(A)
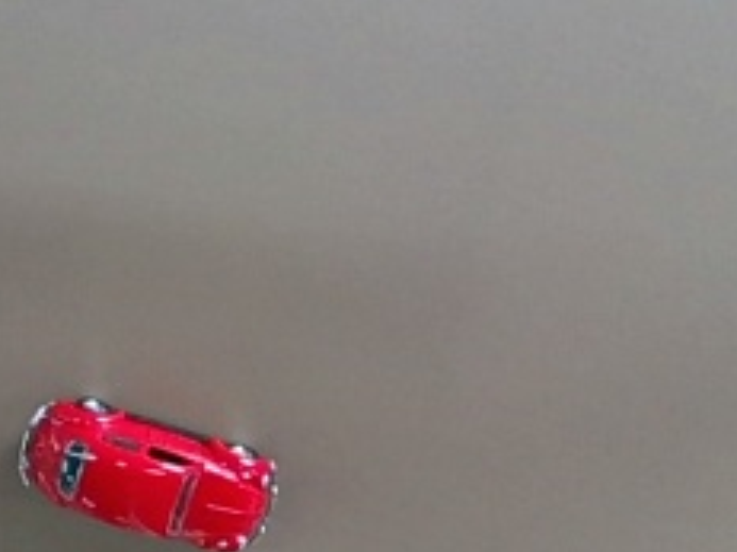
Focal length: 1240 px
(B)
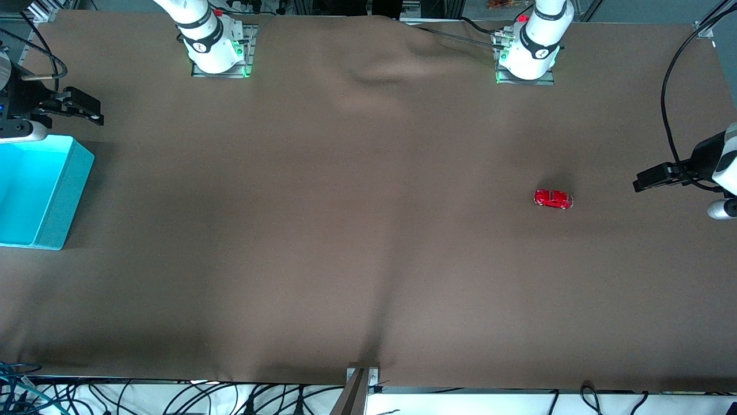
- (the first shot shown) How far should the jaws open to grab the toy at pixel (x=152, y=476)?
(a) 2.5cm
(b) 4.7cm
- b
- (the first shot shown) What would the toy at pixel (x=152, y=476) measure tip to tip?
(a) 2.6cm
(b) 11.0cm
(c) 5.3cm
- b
